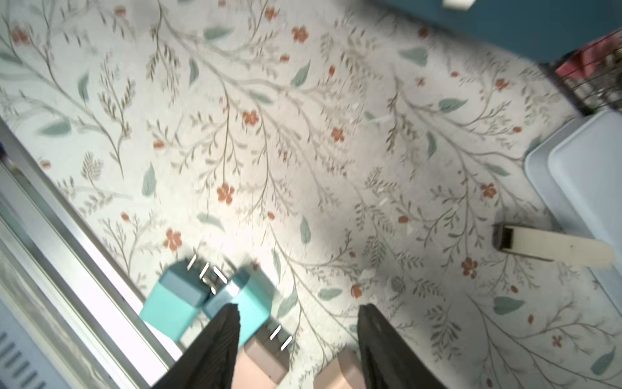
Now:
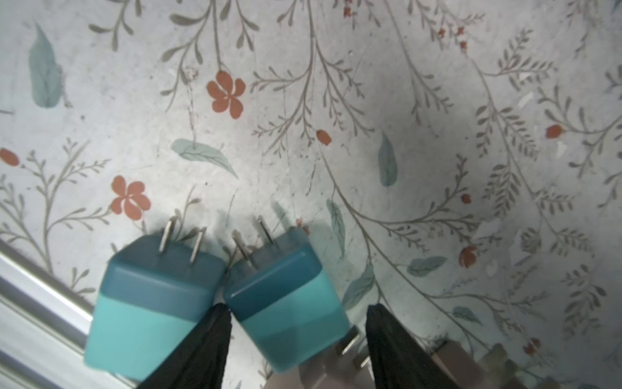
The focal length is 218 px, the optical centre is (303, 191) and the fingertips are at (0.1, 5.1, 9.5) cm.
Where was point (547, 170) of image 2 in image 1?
[403, 241]
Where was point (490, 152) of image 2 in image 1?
[365, 228]
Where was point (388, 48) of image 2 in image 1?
[305, 175]
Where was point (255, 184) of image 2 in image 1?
[234, 237]
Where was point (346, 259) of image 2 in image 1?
[281, 284]
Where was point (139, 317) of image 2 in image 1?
[173, 300]
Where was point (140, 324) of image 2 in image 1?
[172, 304]
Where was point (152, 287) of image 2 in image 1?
[182, 286]
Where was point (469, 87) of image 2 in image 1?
[349, 194]
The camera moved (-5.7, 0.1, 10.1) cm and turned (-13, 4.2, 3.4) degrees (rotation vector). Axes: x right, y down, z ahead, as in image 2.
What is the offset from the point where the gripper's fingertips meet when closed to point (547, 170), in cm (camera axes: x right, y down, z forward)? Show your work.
Same point in image 1: (403, 241)
Lens distortion: small
With the camera's turn undone = (403, 241) rotated by (13, -4.2, -3.4) degrees = (383, 185)
Parallax in x = 383 - 547 = -164 px
Pixels from centre = 383 - 303 = 80 px
Depth = (focal length × move right - pixels from centre × move ahead) / parallax = (218 × (-5.7) - 80 × 10.1) / (-164) = (-1242.6 - 808) / (-164) = -2050.6 / (-164) = 12.5 cm
Right of the camera ≈ 14.1 cm
Down from the camera ≈ -1.1 cm
Offset = (right, down, depth) - fingertips = (14.1, -1.1, 12.5) - (0.1, 5.1, 9.5) = (14.0, -6.2, 3.0) cm
Between the fingers? no
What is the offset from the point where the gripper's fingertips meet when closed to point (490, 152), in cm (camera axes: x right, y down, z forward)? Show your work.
Same point in image 1: (365, 228)
Lens distortion: small
With the camera's turn undone = (365, 228) rotated by (13, -4.2, -3.4) degrees = (348, 175)
Parallax in x = 348 - 490 = -142 px
Pixels from centre = 348 - 303 = 45 px
Depth = (focal length × move right - pixels from centre × move ahead) / parallax = (218 × (-5.7) - 45 × 10.1) / (-142) = (-1242.6 - 454.5) / (-142) = -1697.1 / (-142) = 12.0 cm
Right of the camera ≈ 10.4 cm
Down from the camera ≈ -2.0 cm
Offset = (right, down, depth) - fingertips = (10.4, -2.0, 12.0) - (0.1, 5.1, 9.5) = (10.3, -7.1, 2.5) cm
Between the fingers? no
